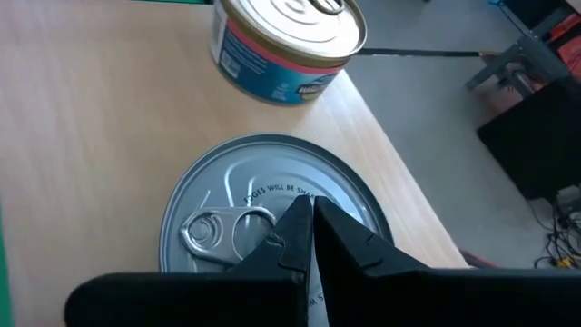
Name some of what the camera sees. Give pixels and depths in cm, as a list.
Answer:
- silver pull-tab tin (227, 190): 12.8 cm

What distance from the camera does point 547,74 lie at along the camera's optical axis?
6.701 ft

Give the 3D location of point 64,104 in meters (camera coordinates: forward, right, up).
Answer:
(0.125, -0.096, 0.024)

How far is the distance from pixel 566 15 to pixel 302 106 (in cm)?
276.8

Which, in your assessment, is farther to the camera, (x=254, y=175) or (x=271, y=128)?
(x=271, y=128)

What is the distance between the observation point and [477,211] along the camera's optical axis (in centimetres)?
174.0

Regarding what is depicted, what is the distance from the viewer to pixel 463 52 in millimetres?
2837

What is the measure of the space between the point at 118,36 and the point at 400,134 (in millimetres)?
1858

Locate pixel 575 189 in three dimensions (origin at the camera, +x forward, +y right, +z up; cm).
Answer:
(196.2, 192.4, -18.7)

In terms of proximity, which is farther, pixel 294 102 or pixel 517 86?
pixel 517 86

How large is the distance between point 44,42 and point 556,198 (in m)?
2.78

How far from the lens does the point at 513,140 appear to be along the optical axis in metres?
1.95

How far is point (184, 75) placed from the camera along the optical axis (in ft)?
0.52

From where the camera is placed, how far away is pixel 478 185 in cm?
186.3

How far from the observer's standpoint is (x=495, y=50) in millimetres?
3168

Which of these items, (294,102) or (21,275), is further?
(294,102)

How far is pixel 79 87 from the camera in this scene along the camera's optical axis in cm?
13.1
